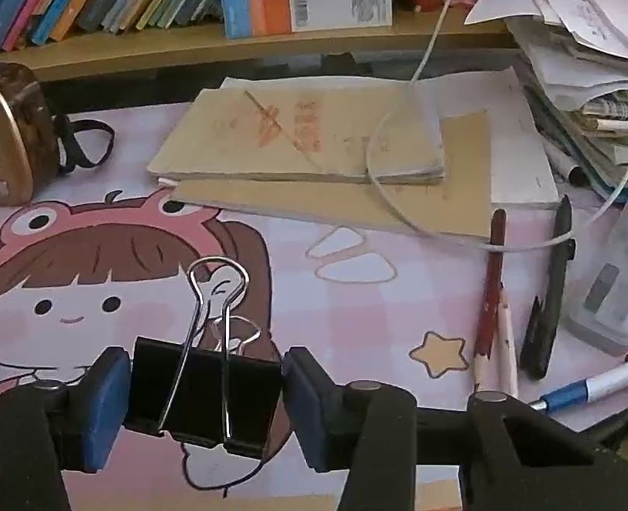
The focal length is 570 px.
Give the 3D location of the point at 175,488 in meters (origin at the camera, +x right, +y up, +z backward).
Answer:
(-0.047, -0.085, -0.192)

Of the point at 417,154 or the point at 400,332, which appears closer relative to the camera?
the point at 400,332

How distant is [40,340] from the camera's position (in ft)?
0.82

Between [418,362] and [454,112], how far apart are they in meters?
0.22

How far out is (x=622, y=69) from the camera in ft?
0.96

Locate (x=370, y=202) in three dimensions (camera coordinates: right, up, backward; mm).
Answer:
(32, 29, -323)

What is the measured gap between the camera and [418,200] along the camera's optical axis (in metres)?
0.32

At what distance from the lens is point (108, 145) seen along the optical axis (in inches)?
15.78

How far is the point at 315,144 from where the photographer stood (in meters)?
0.37

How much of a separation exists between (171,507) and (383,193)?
201 millimetres

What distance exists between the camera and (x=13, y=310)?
0.869 ft

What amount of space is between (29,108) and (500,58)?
0.37 meters

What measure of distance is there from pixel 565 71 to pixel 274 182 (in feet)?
0.63

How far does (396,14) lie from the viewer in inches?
18.94

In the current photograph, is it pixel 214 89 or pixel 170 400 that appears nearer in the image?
pixel 170 400

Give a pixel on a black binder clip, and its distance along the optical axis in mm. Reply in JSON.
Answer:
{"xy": [201, 392], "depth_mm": 129}

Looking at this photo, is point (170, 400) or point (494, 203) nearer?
point (170, 400)

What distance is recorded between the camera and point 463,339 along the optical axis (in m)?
0.25
